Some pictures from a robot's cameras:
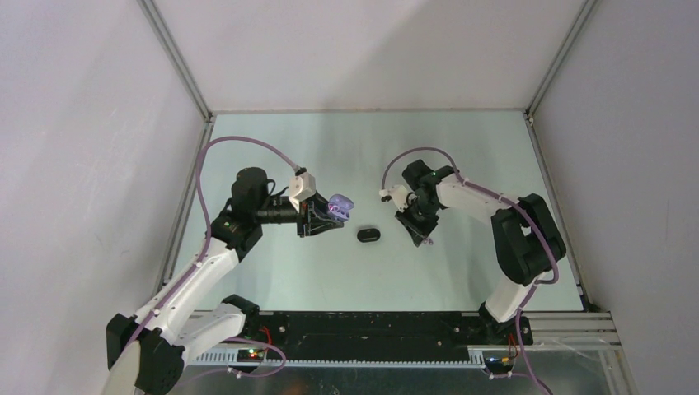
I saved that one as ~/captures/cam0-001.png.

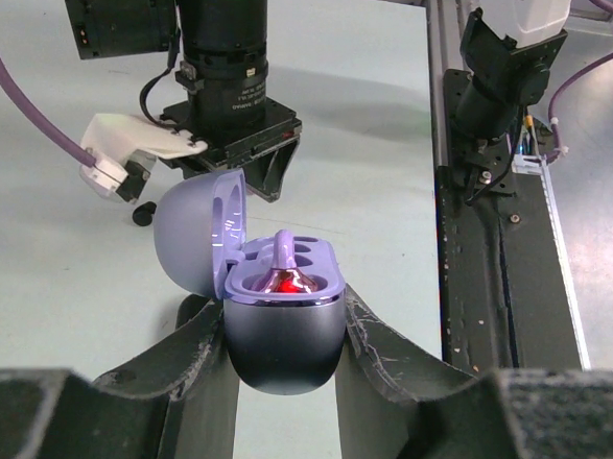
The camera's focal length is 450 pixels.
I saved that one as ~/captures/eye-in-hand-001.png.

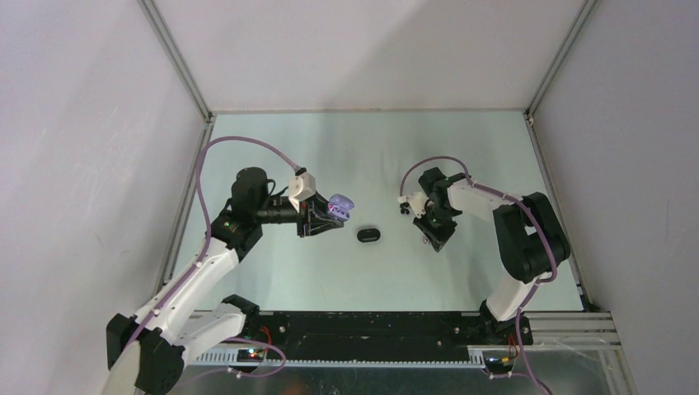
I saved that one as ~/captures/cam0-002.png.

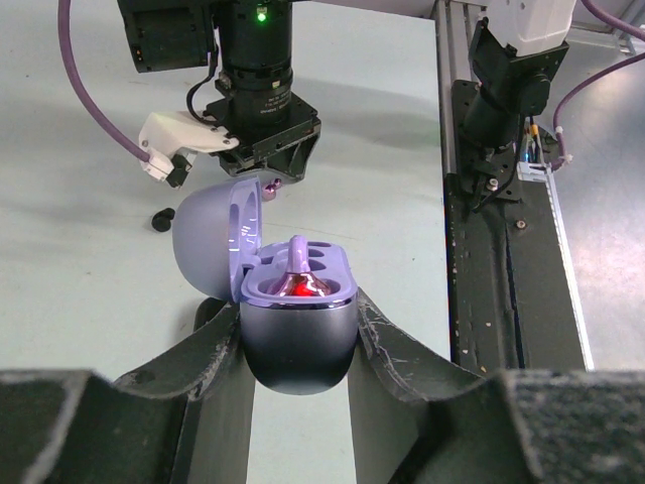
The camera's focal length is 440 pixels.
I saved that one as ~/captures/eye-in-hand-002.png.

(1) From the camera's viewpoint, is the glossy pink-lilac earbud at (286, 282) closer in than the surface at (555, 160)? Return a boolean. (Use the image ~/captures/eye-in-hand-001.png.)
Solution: True
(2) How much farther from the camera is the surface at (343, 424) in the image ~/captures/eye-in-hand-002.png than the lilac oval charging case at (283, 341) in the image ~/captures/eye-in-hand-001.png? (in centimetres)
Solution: 26.5 centimeters
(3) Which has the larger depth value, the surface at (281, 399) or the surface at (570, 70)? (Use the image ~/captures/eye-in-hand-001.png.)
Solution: The surface at (570, 70)
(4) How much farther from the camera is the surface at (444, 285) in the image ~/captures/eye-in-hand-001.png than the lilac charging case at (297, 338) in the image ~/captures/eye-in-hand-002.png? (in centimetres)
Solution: 34.3 centimeters
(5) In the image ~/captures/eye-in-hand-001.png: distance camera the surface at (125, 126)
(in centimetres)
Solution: About 29.0 centimeters
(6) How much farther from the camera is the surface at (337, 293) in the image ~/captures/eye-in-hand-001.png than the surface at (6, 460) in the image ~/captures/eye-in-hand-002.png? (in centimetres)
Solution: 6.6 centimeters
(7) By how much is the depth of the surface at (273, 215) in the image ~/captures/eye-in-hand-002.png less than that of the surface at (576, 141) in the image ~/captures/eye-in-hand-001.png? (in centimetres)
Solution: 10.4 centimeters
